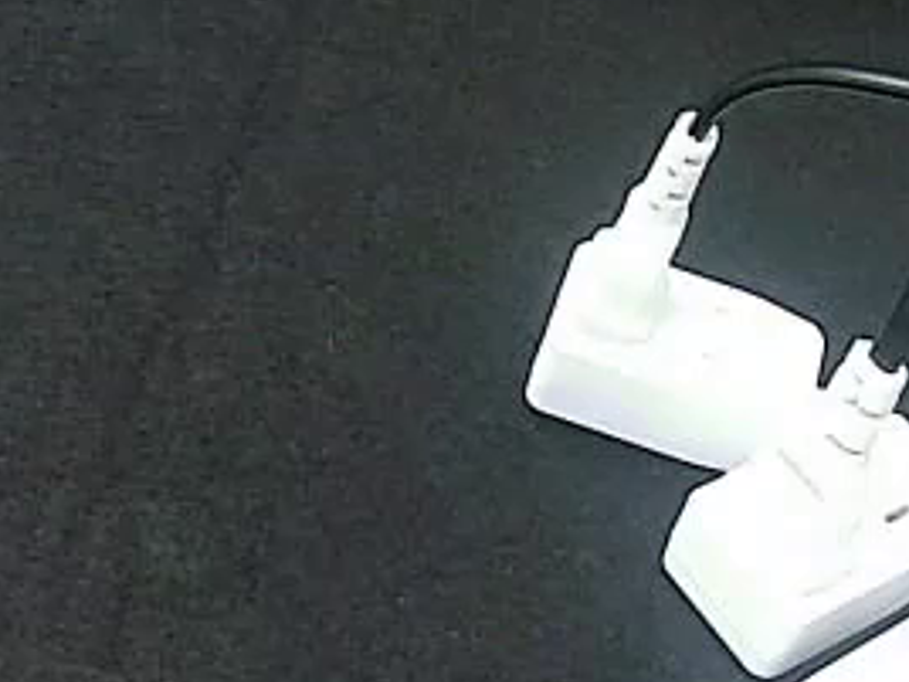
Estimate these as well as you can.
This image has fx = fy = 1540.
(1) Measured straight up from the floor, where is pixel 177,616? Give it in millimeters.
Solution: 0 mm.
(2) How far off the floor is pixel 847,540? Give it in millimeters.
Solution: 21 mm.
